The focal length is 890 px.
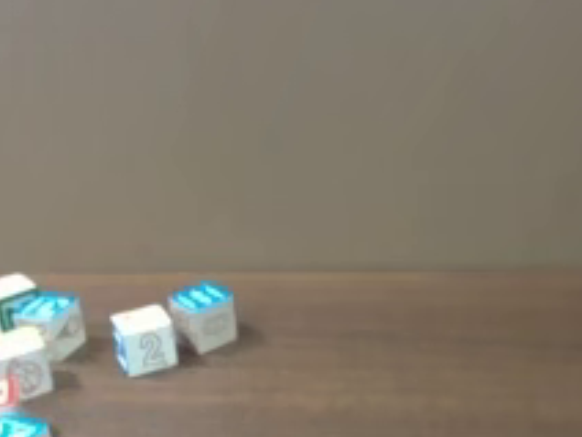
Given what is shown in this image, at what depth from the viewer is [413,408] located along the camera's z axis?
466 millimetres

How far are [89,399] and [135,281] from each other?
166 mm

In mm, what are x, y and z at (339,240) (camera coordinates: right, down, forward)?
(35, 17, 645)

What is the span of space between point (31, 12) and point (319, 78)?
0.20 metres

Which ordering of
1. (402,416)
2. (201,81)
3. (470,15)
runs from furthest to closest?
(201,81)
(470,15)
(402,416)

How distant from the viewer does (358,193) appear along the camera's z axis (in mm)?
629

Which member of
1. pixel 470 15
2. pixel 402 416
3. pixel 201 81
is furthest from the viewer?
pixel 201 81

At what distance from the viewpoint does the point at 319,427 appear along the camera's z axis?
0.46 meters

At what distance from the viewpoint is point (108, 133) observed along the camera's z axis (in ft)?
2.10

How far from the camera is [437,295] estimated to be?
1.953 ft

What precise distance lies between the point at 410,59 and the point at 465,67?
0.04 meters

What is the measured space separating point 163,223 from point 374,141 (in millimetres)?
168

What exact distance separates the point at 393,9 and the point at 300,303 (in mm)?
200

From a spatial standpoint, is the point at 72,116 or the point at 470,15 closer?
the point at 470,15

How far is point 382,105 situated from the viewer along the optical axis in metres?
0.60

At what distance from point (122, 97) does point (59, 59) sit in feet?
0.16

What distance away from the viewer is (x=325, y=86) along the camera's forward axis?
0.60 m

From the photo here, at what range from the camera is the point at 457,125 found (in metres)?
0.60

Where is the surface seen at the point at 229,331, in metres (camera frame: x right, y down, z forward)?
(-0.038, 0.070, 0.552)

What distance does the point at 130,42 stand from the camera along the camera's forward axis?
615mm

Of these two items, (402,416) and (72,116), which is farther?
(72,116)

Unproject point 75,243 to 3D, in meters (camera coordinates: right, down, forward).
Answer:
(-0.161, 0.020, 0.678)
